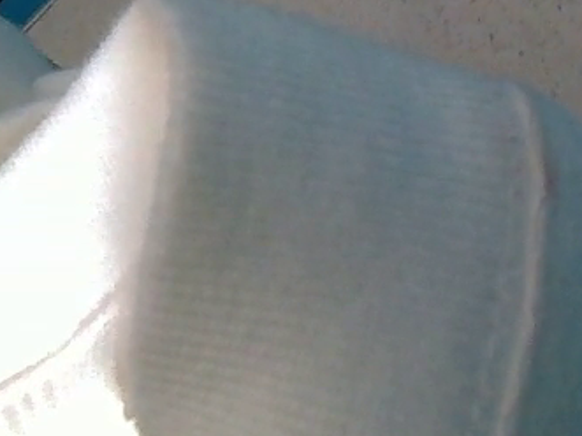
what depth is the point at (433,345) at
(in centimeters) 6.2 cm
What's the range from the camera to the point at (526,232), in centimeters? 6.3 cm
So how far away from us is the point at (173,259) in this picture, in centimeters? 6.8 cm
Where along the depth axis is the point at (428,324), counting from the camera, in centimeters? 6.2 cm
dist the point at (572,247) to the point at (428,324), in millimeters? 16 mm
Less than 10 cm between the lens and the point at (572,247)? yes
